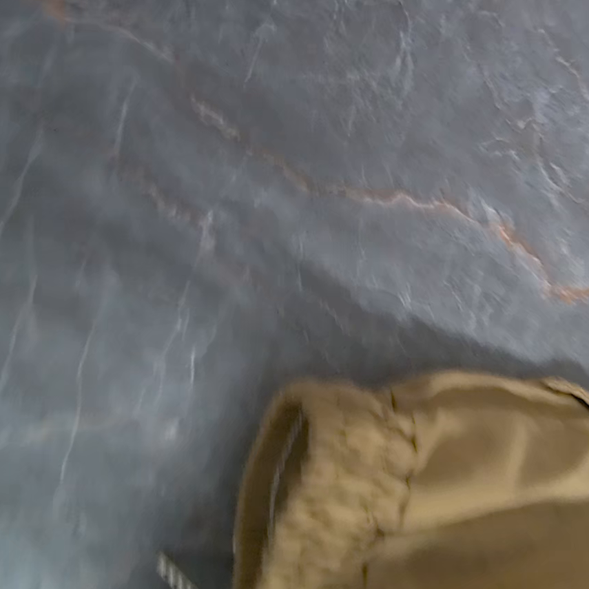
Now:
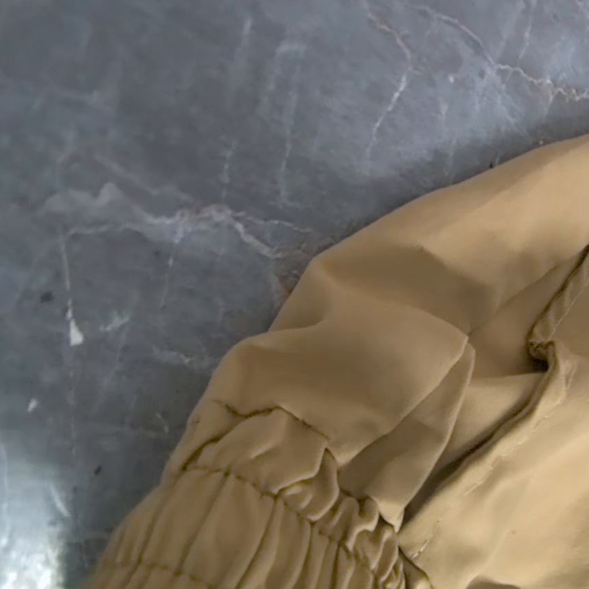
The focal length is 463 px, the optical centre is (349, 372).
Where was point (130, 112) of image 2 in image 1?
[224, 489]
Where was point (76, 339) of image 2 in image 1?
out of view
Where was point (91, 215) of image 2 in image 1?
[193, 549]
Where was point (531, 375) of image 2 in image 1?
out of view
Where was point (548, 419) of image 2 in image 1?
out of view
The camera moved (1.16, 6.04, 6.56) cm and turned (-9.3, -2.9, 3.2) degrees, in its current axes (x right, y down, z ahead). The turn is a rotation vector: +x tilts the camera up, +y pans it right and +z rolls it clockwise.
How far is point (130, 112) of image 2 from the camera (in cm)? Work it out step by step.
Same point in image 1: (224, 489)
Lens distortion: small, but non-square pixels can throw off triangulation
Depth ≈ 9.1 cm
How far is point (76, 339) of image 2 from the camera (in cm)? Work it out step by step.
Same point in image 1: out of view, so can't triangulate
Depth ≈ 9.8 cm
